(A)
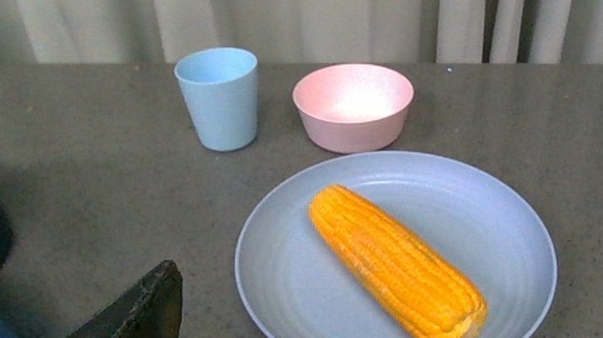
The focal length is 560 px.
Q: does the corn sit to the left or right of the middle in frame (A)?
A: right
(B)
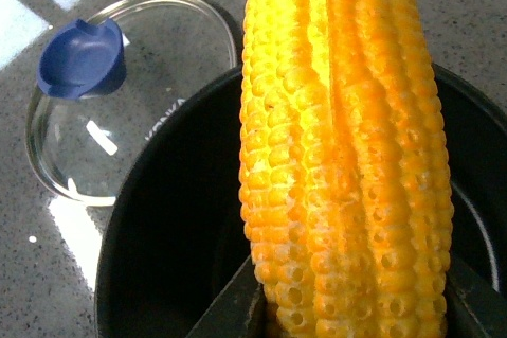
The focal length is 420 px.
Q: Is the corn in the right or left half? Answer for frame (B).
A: right
